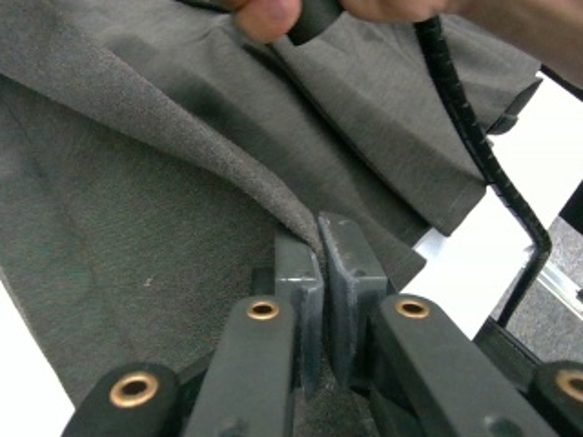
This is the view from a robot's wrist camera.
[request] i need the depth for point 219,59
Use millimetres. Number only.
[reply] 240
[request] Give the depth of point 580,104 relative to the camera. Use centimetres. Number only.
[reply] 41.1
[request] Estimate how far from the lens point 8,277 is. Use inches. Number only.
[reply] 6.8
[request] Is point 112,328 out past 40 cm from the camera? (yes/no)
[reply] no
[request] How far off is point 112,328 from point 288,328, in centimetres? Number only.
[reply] 13.6
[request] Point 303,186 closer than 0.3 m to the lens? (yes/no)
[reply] yes
